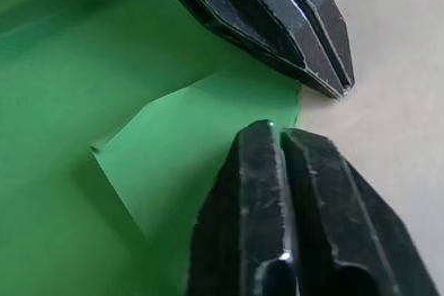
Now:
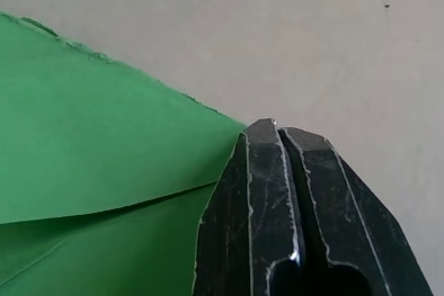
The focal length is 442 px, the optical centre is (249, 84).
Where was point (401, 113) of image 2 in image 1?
[408, 30]
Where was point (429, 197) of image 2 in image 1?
[430, 100]
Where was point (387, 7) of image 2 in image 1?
out of view
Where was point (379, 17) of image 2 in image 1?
out of view
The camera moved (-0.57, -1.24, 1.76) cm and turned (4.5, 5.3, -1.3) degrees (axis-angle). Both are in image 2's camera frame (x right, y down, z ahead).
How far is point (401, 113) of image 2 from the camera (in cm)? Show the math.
Match in image 1: (408, 30)
Lens distortion: small
With the camera's turn undone = (408, 30) rotated by (-4.5, -5.3, 1.3) degrees = (363, 69)
Disparity in y = 69 - 113 = -44 px
Pixels from centre = 69 - 84 = -15 px
Depth = (focal length * move down - pixels from centre * move ahead) / disparity = (442 * (-1.24) - (-15) * 1.76) / (-44) = (-548.08 - (-26.4)) / (-44) = -521.68 / (-44) = 11.9 cm
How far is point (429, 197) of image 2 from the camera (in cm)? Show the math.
Match in image 1: (430, 100)
Lens distortion: small
With the camera's turn undone = (430, 100) rotated by (-4.5, -5.3, 1.3) degrees = (384, 137)
Disparity in y = 137 - 197 = -60 px
Pixels from centre = 137 - 84 = 53 px
Depth = (focal length * move down - pixels from centre * move ahead) / disparity = (442 * (-1.24) - 53 * 1.76) / (-60) = (-548.08 - 93.28) / (-60) = -641.36 / (-60) = 10.7 cm
